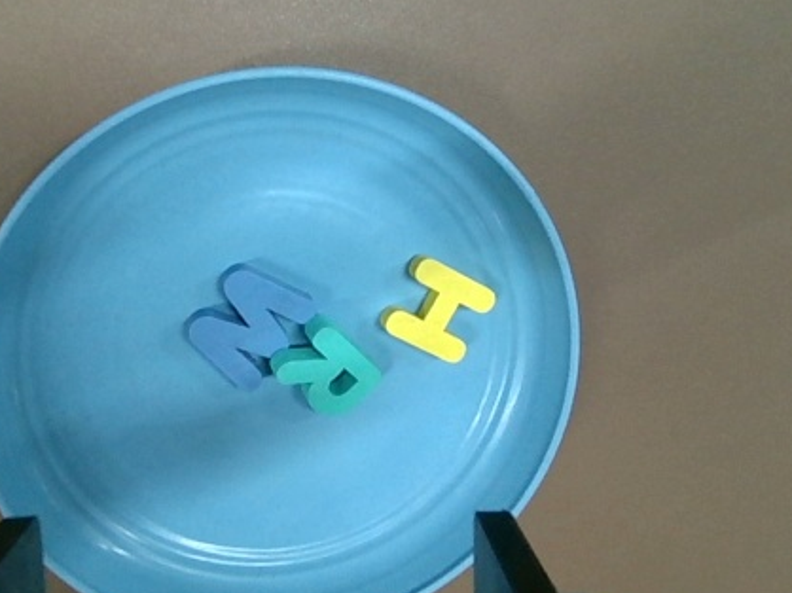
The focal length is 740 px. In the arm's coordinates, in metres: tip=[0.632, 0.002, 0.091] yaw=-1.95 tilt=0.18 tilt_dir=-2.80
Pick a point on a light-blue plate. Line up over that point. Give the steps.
Light-blue plate: pixel (270, 370)
Where the gripper would land: (243, 372)
Gap right in the image ≈ 0.010 m
Gap up in the image ≈ -0.003 m
Image right, in the arm's axes = (cos(yaw), sin(yaw)) = (cos(-1.95), sin(-1.95)) = (-0.370, -0.929)
Image up, in the arm's axes = (-sin(yaw), cos(yaw)) = (0.929, -0.370)
Move = gap right × image right + gap up × image up = 0.010 × (-0.370, -0.929) + (-0.003) × (0.929, -0.370) = (-0.006, -0.008) m
Target = tip + move = (0.632, 0.002) + (-0.006, -0.008) = (0.626, -0.006) m
Length of the move = √((-0.006)² + (-0.008)²) = 0.010 m
Lined up already (within 0.02 m)? 0.010 < 0.02, so yes
